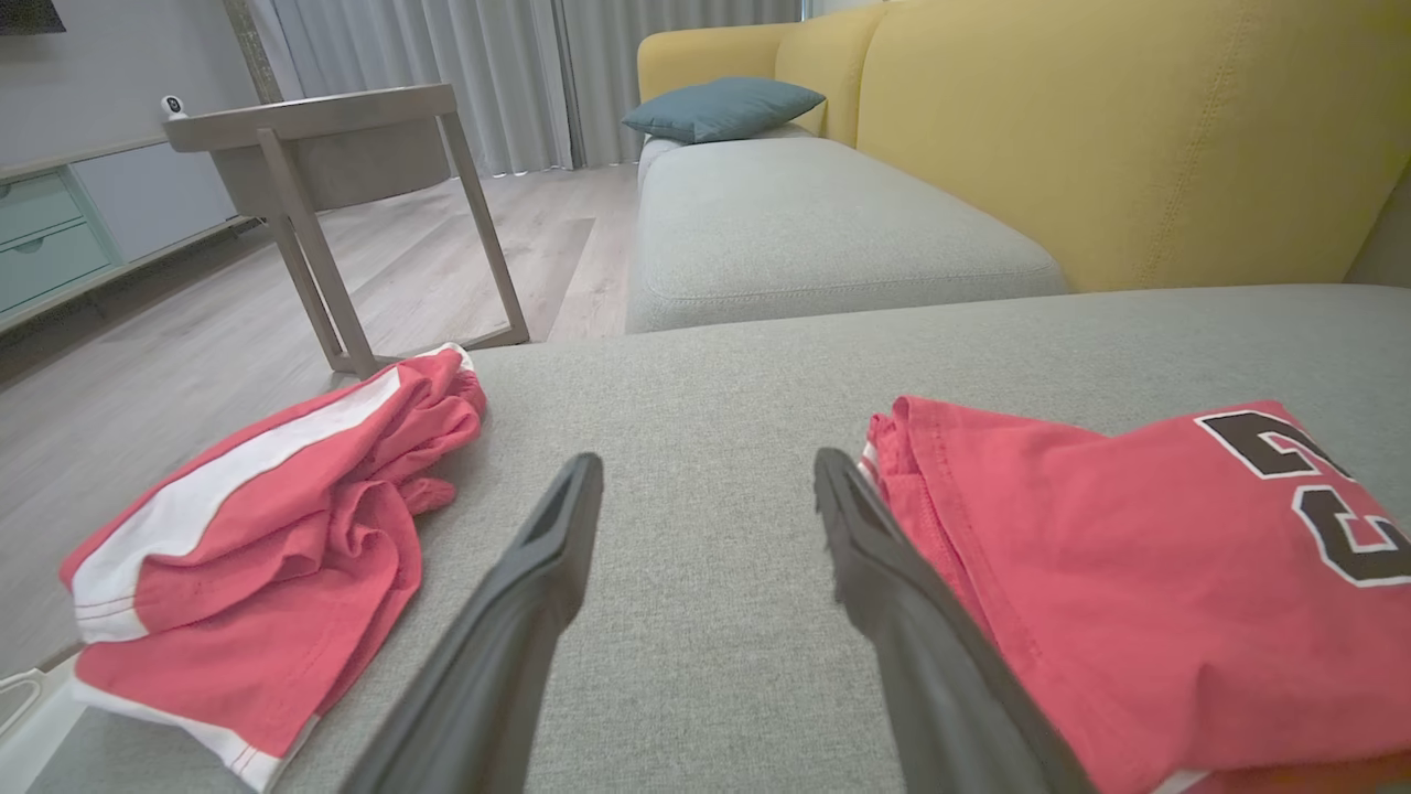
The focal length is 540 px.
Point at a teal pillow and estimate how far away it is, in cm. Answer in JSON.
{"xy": [728, 108], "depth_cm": 156.2}
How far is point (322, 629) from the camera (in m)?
0.222
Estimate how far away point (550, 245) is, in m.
2.048
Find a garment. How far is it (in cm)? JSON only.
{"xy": [243, 586], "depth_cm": 22.4}
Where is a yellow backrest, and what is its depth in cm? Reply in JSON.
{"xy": [1173, 133], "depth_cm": 55.4}
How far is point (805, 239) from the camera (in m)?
0.705
